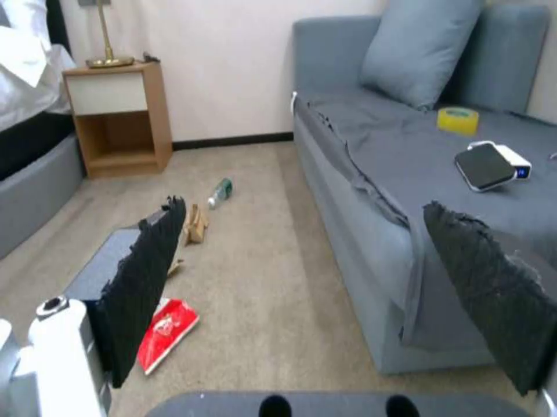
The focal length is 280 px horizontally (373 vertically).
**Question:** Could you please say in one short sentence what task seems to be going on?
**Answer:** The robot seems to be tidying up litter from the floor of a room.

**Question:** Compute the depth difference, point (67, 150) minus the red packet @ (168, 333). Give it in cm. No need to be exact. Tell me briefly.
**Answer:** By about 67 cm.

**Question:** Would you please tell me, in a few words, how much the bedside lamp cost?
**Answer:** Can't tell from the photo.

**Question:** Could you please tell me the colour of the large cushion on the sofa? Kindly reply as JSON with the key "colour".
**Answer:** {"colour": "blue-grey"}

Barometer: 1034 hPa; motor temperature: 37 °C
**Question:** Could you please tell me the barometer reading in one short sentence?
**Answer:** The barometer reads 1034 hPa.

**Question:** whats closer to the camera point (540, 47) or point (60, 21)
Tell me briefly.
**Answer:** Point (540, 47) is closer to the camera.

